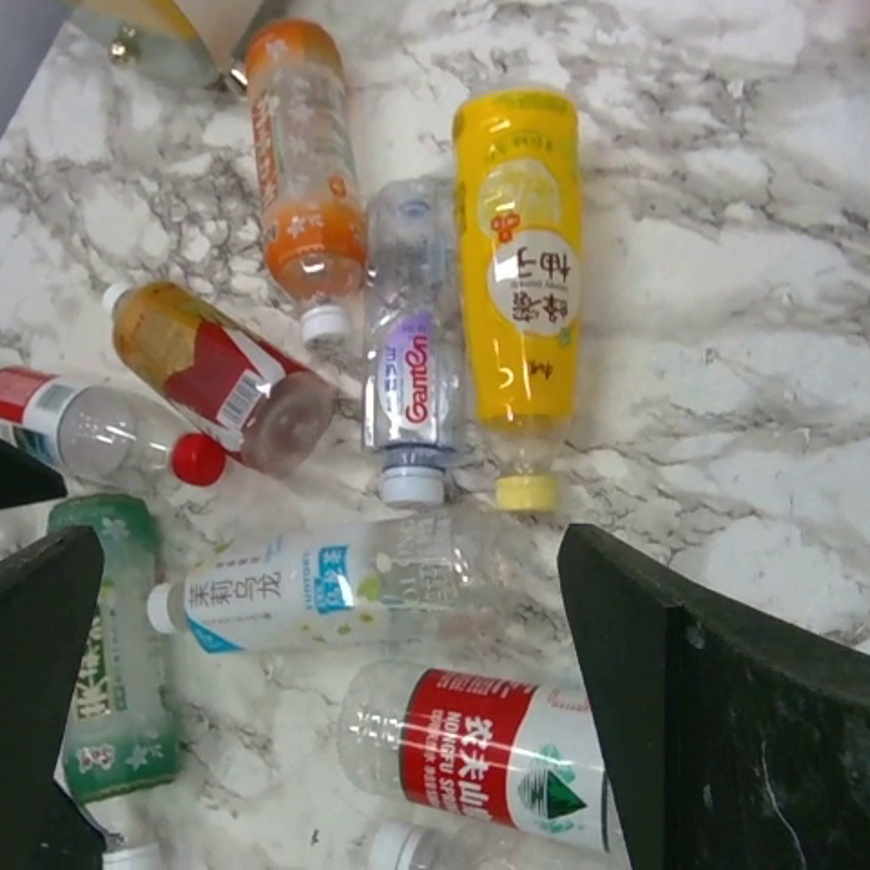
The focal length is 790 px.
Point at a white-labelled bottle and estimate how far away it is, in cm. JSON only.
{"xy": [401, 579], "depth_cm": 37.1}
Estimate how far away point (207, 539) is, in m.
0.51
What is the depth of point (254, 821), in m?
0.44
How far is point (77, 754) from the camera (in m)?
0.43
